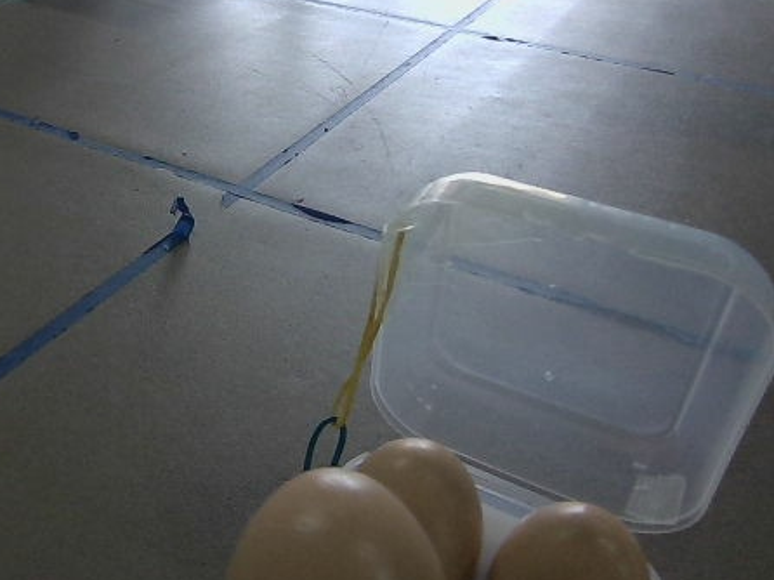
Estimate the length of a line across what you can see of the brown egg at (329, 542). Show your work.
Real span ≈ 3.6 cm
Edge pixels: (238, 542), (429, 542)
Apparent span = 429 - 238 = 191 px
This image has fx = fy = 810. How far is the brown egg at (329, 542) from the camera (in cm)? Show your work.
Depth = focal length × real span / apparent span = 810 × 3.6 / 191 = 15.3 cm
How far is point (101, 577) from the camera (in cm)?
26.4
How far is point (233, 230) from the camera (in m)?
0.457
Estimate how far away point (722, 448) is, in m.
0.237
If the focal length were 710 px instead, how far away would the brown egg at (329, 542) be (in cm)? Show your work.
Depth = focal length × real span / apparent span = 710 × 3.6 / 191 = 13.4 cm
